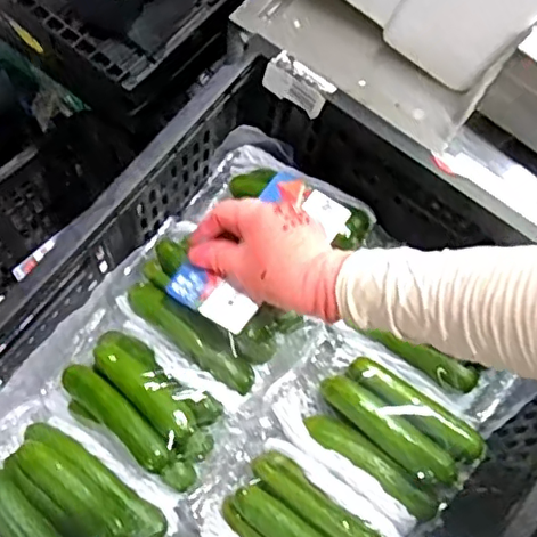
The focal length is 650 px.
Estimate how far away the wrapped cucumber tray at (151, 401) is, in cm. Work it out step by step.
Endpoints: (62, 371), (198, 477)
Physical span ≈ 15.3 cm
Span in the image = sqrt((198 - 62)^2 + (477 - 371)^2) = 172 px
Depth = focal length * physical span / span in the image = 650 * 15.3 / 172 = 57.8 cm
